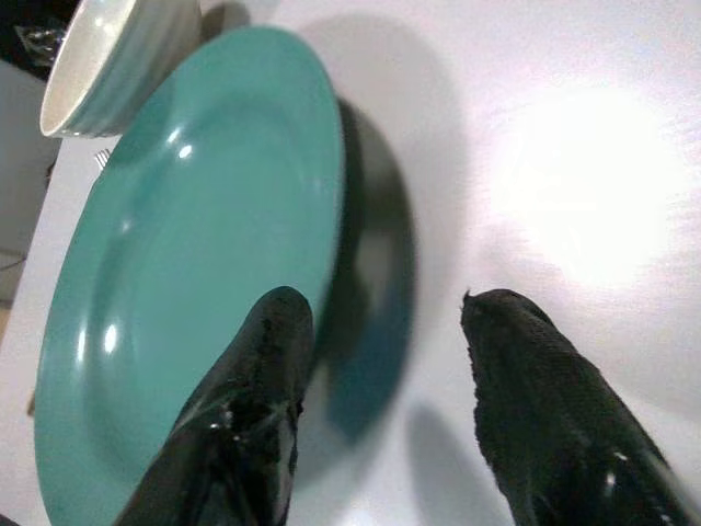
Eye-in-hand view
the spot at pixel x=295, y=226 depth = 17 centimeters
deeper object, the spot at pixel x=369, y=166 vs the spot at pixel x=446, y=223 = the spot at pixel x=369, y=166
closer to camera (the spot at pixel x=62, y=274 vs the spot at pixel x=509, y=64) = the spot at pixel x=509, y=64
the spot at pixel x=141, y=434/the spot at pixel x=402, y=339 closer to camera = the spot at pixel x=402, y=339
